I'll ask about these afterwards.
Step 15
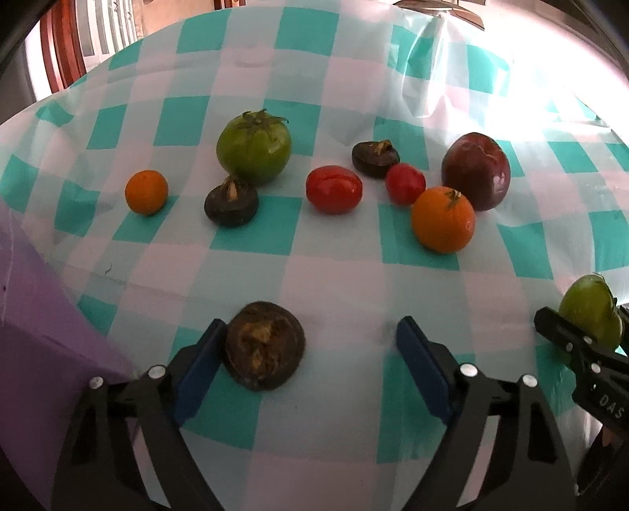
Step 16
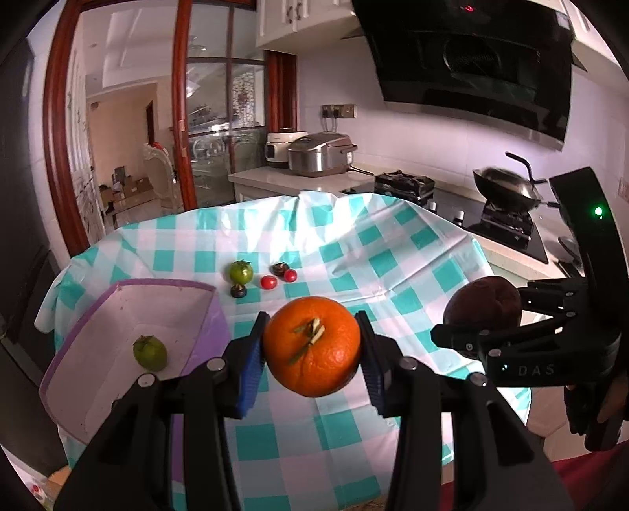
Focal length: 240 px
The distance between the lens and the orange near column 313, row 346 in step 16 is 8.2 cm.
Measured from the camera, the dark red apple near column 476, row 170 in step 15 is 13.9 cm away.
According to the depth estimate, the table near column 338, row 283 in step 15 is 13.5 cm from the camera.
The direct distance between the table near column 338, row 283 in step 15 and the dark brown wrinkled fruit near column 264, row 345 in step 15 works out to 5.8 cm.
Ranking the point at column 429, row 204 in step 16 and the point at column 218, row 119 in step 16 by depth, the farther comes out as the point at column 218, row 119 in step 16.
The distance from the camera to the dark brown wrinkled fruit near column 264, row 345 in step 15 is 9.4 cm.
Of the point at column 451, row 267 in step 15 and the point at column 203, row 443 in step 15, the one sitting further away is the point at column 451, row 267 in step 15.
